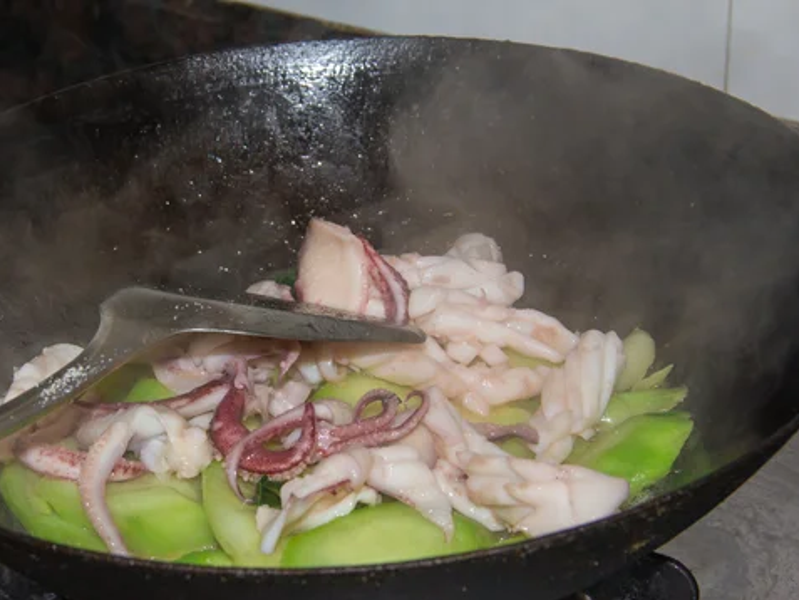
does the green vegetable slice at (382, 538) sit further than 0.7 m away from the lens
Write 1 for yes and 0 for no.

0

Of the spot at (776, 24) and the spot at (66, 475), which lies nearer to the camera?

spot at (66, 475)

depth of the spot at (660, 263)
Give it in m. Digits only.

0.576

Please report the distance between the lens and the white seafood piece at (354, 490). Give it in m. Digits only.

0.494

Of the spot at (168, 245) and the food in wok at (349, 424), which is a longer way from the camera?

spot at (168, 245)

